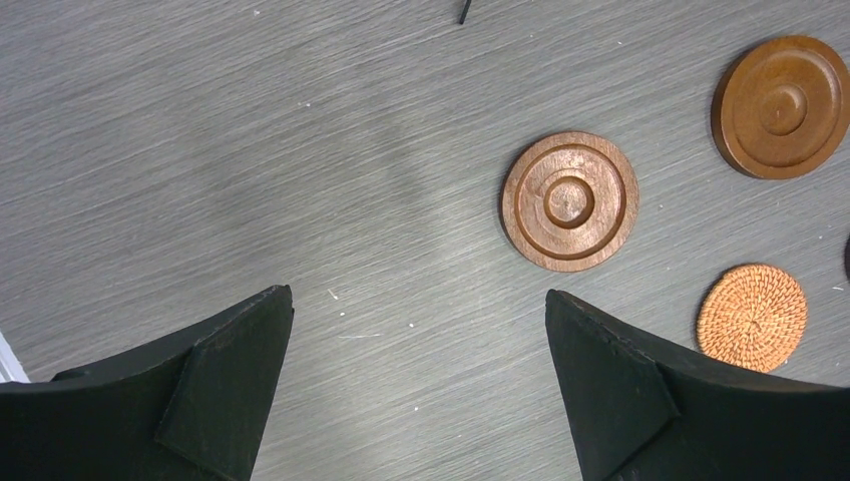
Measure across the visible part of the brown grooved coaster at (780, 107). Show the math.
Real size ≈ 10.7 cm
Edge pixels: (780, 38), (780, 178)
Size in pixels = 178 - 38 = 140 px
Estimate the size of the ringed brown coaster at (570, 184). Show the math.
Real size ≈ 10.7 cm
Edge pixels: (569, 132), (569, 271)
Size in pixels = 271 - 132 = 139 px
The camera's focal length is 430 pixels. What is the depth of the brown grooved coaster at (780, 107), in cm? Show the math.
Depth = focal length × real size / size in pixels = 430 × 10.7 / 140 = 32.9 cm
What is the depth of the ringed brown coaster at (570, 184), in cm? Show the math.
Depth = focal length × real size / size in pixels = 430 × 10.7 / 139 = 33.1 cm
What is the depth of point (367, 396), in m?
0.36
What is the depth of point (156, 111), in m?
0.31
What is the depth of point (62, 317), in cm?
32.9
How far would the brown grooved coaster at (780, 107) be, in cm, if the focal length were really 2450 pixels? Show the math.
Depth = focal length × real size / size in pixels = 2450 × 10.7 / 140 = 187.2 cm
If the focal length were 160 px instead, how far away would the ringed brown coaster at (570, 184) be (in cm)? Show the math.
Depth = focal length × real size / size in pixels = 160 × 10.7 / 139 = 12.3 cm
